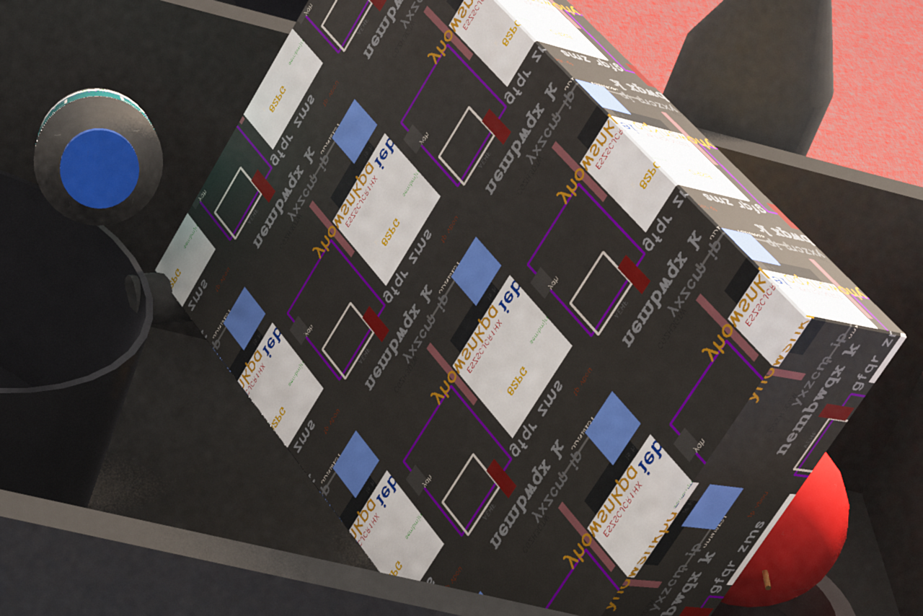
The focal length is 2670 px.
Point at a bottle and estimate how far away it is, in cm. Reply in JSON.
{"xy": [97, 157], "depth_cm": 102.1}
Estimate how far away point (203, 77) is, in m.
1.196
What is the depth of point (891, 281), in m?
1.278
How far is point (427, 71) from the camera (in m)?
1.025
